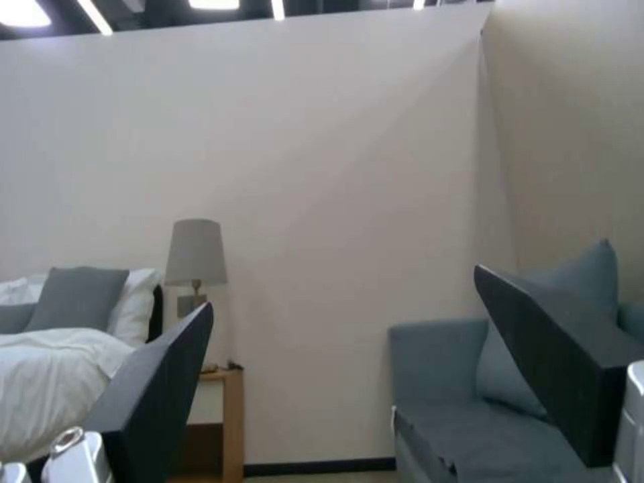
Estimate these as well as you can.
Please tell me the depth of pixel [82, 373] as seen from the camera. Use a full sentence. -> Judging by eye, pixel [82, 373] is 1.18 metres from the camera.
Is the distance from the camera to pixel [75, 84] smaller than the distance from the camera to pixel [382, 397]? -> No.
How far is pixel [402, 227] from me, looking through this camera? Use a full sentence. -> Looking through the camera, pixel [402, 227] is about 1.89 metres away.
